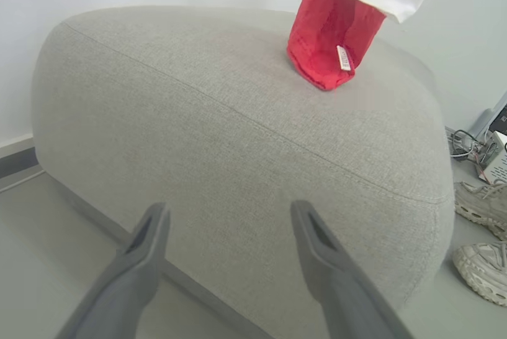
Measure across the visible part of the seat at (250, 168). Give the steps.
Physical span ≈ 54.0 cm
Edge pixels: (31, 100), (453, 232)
Span in the image = √((453 - 31)² + (232 - 100)²) = 442 px
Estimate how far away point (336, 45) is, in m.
0.359
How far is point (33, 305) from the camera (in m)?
0.418
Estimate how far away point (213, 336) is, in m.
0.462
